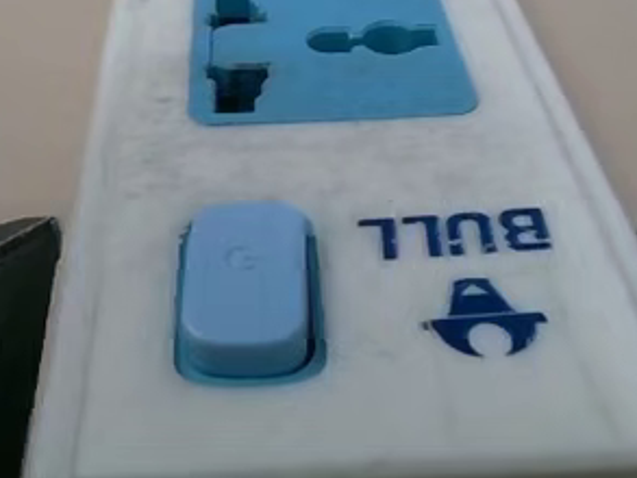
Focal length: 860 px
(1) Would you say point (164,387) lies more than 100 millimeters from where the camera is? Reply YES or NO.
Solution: NO
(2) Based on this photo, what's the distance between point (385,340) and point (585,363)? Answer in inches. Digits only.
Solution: 0.6
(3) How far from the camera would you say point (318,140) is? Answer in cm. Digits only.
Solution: 8.6
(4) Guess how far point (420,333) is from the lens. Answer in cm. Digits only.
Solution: 7.2
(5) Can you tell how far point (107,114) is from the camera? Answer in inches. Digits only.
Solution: 3.6
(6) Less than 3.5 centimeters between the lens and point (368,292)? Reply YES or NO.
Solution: NO
